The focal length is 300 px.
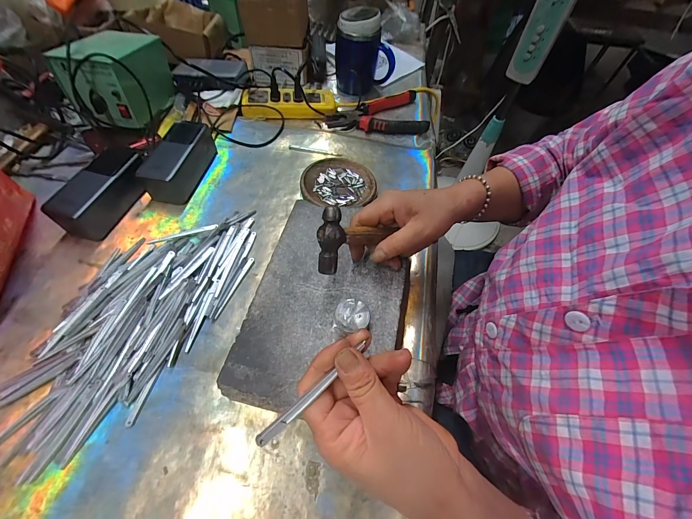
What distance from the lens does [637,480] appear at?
0.158m

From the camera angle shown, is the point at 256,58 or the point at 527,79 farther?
the point at 527,79

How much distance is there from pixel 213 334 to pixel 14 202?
302 millimetres

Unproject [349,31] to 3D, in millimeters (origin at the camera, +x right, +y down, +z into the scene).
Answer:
(7, -413, 539)

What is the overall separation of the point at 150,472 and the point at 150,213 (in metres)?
0.320

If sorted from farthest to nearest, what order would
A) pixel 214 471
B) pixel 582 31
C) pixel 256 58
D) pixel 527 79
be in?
1. pixel 582 31
2. pixel 527 79
3. pixel 256 58
4. pixel 214 471

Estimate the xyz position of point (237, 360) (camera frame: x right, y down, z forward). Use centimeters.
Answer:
(-10.1, 9.4, 27.8)

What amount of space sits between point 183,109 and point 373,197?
364 mm

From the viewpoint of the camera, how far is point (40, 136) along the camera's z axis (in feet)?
1.567

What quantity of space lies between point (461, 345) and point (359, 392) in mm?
268

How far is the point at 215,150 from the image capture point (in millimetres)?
496

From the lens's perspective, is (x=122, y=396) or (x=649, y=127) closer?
(x=649, y=127)

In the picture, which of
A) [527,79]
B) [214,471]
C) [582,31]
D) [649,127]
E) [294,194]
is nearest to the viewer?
[649,127]

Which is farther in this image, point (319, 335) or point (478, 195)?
point (478, 195)

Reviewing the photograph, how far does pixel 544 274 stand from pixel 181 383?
367 millimetres

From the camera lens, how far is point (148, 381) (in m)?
0.311

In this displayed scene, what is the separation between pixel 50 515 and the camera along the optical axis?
0.256 meters

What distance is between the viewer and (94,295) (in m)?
0.349

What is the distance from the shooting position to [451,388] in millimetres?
424

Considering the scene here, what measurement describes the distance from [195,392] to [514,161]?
17.49 inches

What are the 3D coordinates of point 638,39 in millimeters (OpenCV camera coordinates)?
(1359, -1019, 1384)

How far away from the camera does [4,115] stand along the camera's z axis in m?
0.464

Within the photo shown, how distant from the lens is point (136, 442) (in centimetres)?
28.6
